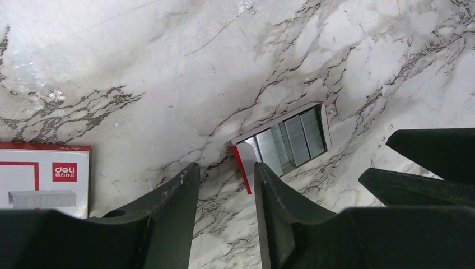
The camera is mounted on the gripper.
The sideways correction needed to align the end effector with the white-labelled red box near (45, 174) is 0.085 m left.
